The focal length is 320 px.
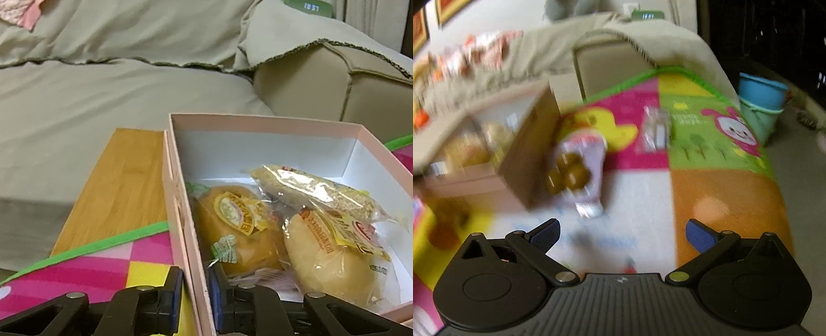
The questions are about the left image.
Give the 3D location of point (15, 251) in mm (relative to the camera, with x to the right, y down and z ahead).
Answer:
(-311, 130, 441)

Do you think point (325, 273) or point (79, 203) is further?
point (79, 203)

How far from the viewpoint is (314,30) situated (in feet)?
1.583

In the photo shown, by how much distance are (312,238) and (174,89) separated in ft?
1.893

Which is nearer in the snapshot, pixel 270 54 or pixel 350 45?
pixel 350 45

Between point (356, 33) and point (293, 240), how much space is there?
668mm

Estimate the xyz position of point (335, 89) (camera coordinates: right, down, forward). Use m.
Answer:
(0.170, -0.106, 0.392)

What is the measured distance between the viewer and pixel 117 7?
2.670 feet

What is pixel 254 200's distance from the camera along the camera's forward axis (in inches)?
8.52

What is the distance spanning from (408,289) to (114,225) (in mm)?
236

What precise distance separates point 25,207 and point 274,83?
0.522 metres

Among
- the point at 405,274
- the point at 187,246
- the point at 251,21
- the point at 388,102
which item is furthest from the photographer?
the point at 251,21

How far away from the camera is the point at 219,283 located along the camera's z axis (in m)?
0.109

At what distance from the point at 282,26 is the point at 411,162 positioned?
37.0cm

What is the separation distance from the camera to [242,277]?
0.598ft

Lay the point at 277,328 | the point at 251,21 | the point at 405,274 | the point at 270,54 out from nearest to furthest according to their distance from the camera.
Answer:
the point at 277,328 → the point at 405,274 → the point at 270,54 → the point at 251,21

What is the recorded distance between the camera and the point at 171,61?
0.888 metres

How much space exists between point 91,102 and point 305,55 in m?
0.403

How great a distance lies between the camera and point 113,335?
6.6 centimetres

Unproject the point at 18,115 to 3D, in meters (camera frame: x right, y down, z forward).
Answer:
(-0.360, -0.110, 0.536)

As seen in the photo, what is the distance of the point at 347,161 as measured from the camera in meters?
0.295

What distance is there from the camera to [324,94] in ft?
1.383

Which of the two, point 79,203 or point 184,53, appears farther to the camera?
point 184,53
